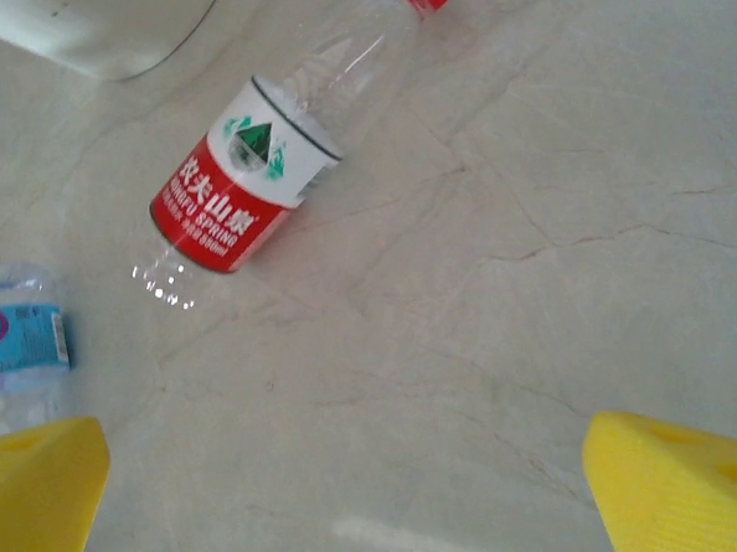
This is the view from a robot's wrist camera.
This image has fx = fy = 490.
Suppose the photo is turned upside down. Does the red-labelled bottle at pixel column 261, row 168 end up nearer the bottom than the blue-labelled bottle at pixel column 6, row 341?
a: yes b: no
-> a
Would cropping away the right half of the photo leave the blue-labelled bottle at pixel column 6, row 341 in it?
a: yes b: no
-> a
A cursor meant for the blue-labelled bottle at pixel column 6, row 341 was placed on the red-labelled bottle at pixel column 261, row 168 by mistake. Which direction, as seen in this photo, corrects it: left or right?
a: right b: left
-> b
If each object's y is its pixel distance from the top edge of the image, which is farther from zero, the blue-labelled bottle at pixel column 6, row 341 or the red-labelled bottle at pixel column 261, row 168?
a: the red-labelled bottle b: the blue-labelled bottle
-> b
